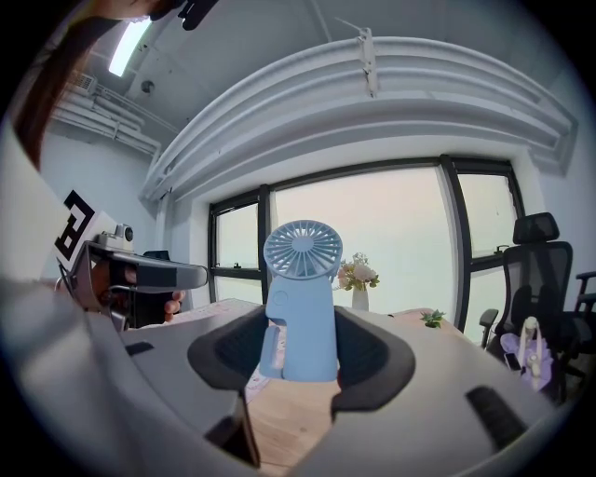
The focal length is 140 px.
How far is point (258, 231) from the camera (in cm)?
134.1
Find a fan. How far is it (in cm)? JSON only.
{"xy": [303, 298], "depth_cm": 9.2}
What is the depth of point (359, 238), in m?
1.067
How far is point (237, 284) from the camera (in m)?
1.510
